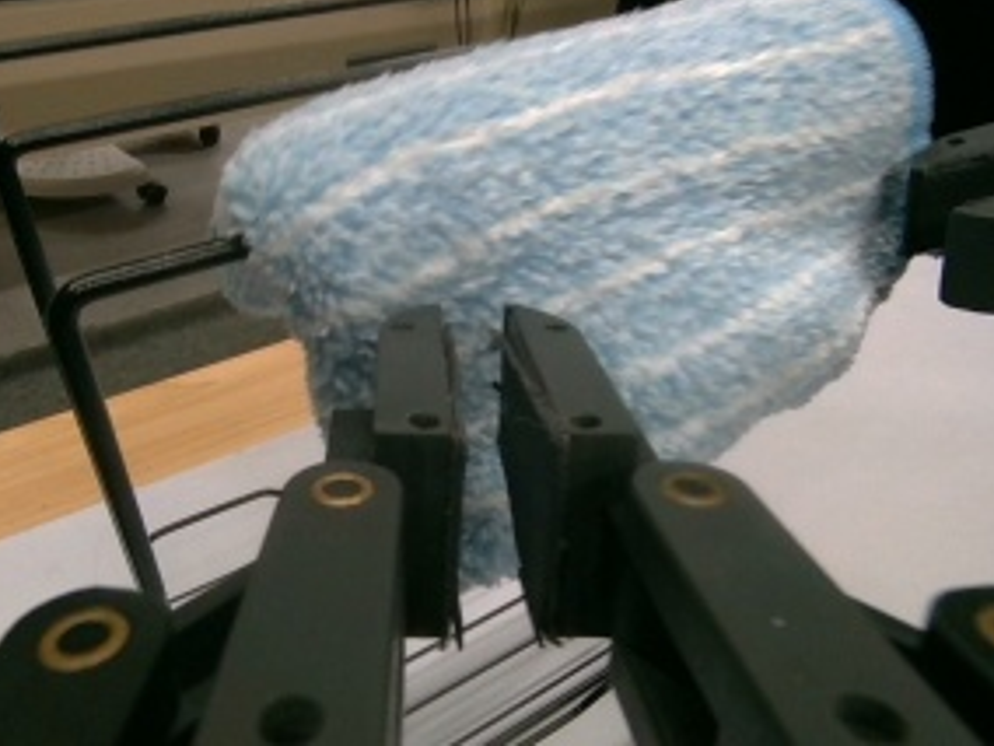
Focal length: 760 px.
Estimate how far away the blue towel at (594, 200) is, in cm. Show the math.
Physical size ≈ 8.7 cm
Endpoints: (506, 44), (730, 440)
Size in the image = √((730 − 506)² + (440 − 44)²) = 455 px
Distance = focal length × physical size / size in the image = 760 × 8.7 / 455 = 14.5 cm
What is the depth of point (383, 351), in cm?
9.2
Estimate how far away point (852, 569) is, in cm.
38.6
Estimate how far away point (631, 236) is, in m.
0.139
